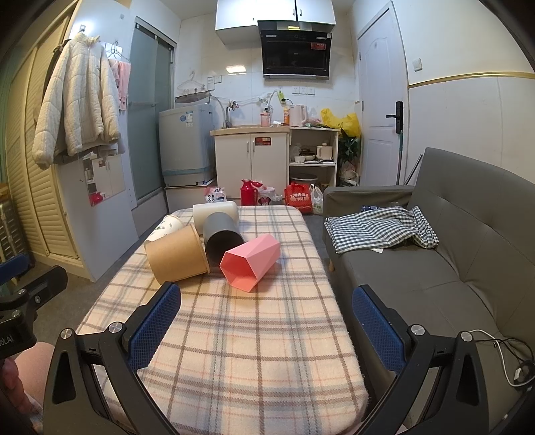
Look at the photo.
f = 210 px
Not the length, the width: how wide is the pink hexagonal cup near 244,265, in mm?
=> 57 millimetres
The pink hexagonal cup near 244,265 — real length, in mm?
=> 105 millimetres
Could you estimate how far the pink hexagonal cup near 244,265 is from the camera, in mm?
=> 305 millimetres
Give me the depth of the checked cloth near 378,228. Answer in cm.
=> 82.6 centimetres
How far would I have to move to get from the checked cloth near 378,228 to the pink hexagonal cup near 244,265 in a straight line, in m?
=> 0.741 metres
